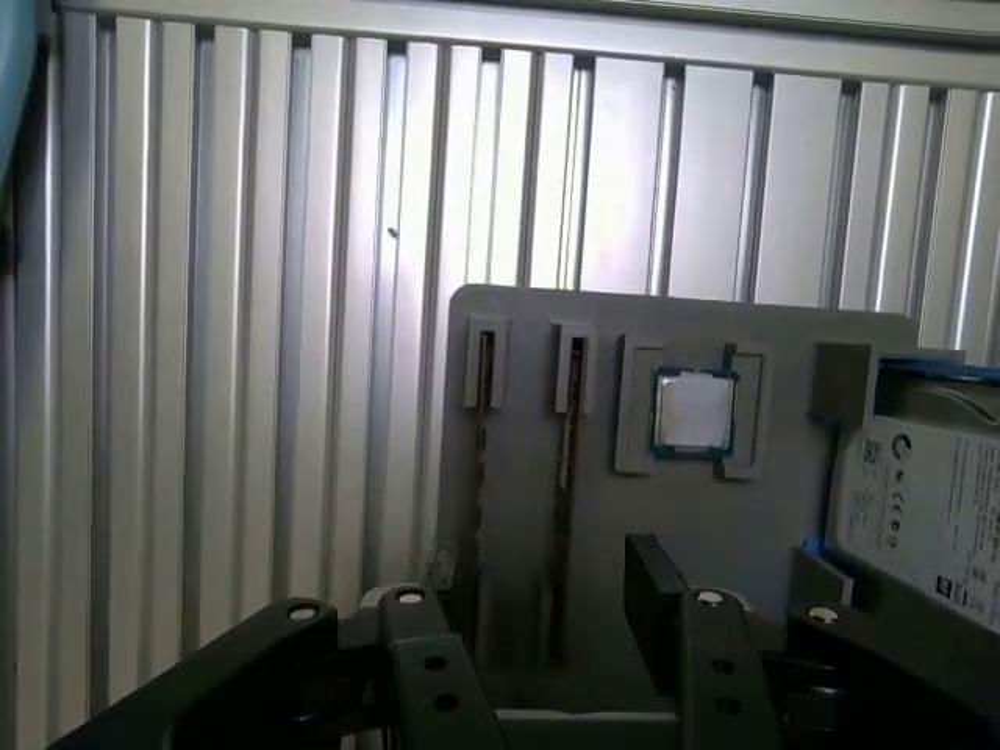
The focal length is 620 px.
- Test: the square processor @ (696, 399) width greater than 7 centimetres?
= no
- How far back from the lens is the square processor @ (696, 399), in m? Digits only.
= 0.255
